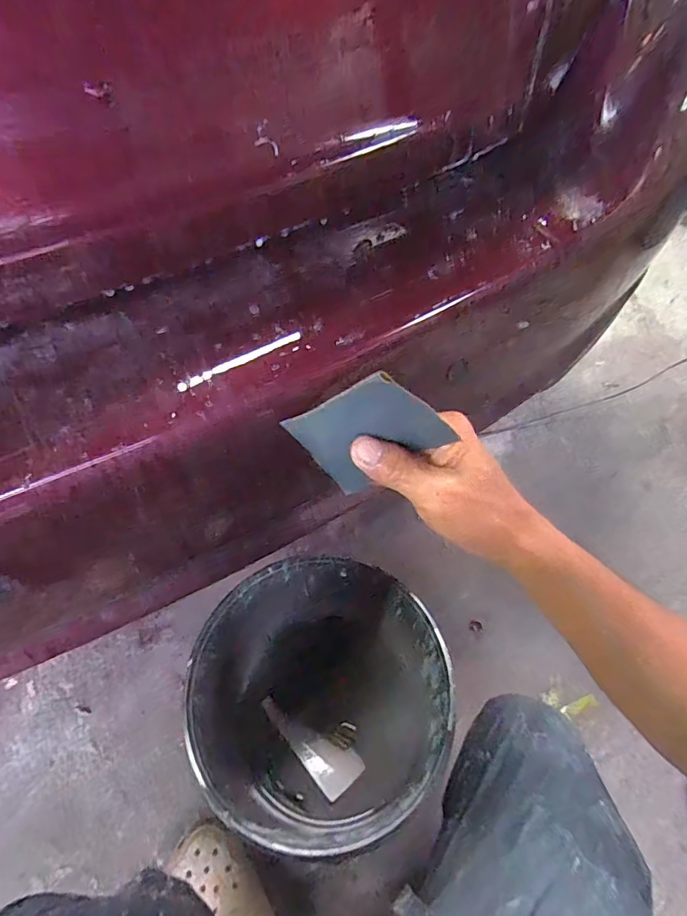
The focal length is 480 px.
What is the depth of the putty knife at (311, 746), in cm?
67.5
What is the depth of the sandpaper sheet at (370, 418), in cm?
31.1
